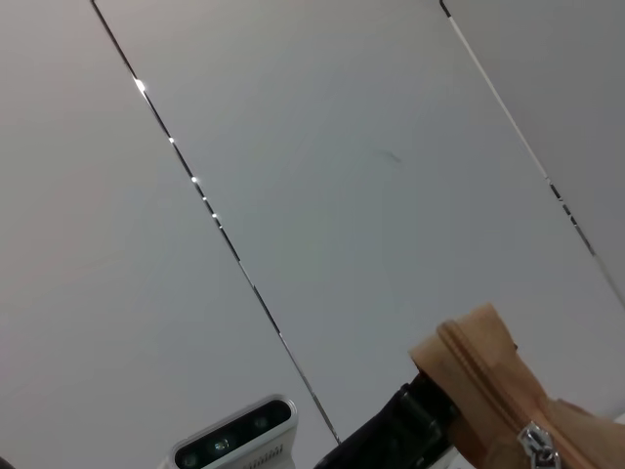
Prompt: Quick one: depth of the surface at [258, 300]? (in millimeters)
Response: 731

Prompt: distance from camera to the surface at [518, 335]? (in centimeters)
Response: 75.8

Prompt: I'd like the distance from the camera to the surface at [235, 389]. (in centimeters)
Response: 71.6

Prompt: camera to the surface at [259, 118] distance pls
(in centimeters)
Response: 75.6

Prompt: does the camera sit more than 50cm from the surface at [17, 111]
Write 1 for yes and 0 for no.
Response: 1

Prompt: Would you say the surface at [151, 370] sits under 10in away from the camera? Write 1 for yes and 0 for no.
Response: 0

